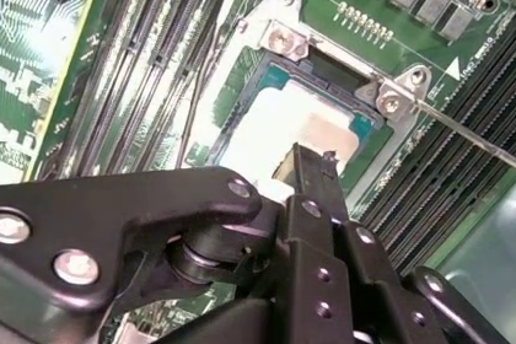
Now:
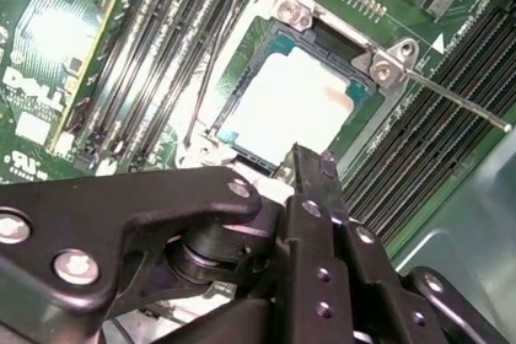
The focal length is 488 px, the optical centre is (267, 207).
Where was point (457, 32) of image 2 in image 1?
[474, 55]
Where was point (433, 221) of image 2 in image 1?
[450, 262]
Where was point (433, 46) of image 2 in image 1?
[447, 71]
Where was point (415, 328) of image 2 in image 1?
on the gripper
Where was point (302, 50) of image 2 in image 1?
[298, 83]
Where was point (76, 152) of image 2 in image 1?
hidden
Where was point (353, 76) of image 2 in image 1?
[357, 109]
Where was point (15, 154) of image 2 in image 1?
out of view
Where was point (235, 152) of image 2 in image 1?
hidden
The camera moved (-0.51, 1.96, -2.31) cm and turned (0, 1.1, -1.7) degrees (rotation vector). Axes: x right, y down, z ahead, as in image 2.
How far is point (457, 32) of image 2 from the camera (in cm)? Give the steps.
Same point in image 1: (474, 55)
Lens distortion: small
Corrected for the turn = (474, 55) rotated by (0, -1.1, 1.7) degrees = (467, 62)
Disparity in y = 62 − 32 = 30 px
Pixels from centre = 62 − 207 = -145 px
Depth = (focal length × move down − pixels from centre × move ahead) / disparity = (488 × 1.96 − (-145) × (-2.31)) / 30 = (956.48 − 334.95) / 30 = 621.53 / 30 = 20.7 cm
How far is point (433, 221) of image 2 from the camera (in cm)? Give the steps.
Same point in image 1: (450, 262)
Lens distortion: small
Corrected for the turn = (450, 262) rotated by (0, -1.1, 1.7) degrees = (438, 267)
Disparity in y = 267 − 221 = 46 px
Pixels from centre = 267 − 207 = 60 px
Depth = (focal length × move down − pixels from centre × move ahead) / disparity = (488 × 1.96 − 60 × (-2.31)) / 46 = (956.48 − (-138.6)) / 46 = 1095.08 / 46 = 23.8 cm
